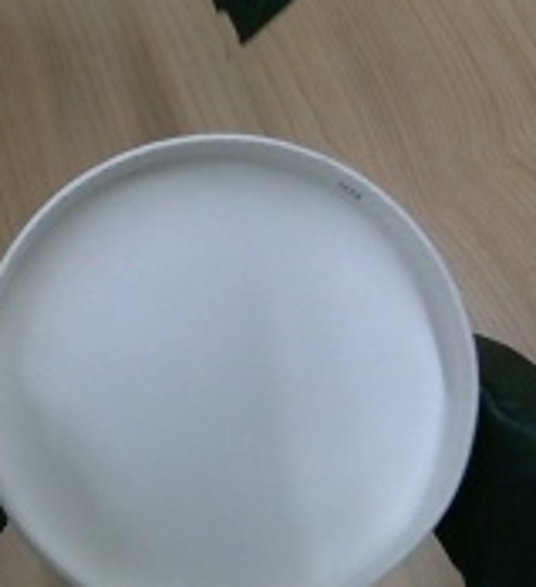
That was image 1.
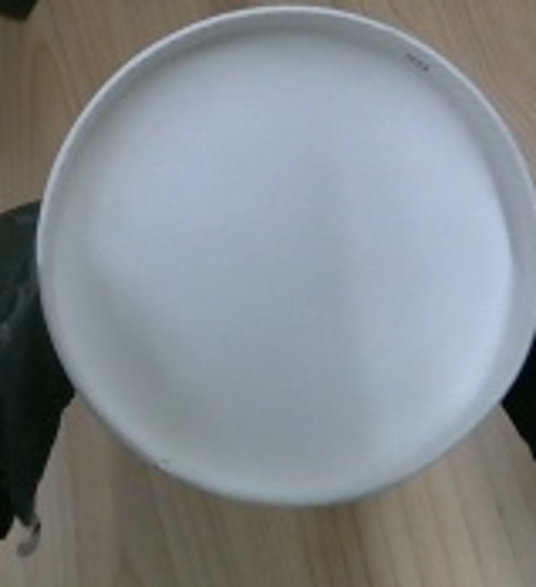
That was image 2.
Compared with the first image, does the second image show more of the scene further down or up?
down

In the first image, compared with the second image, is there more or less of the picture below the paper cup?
less

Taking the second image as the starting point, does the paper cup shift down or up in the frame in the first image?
down

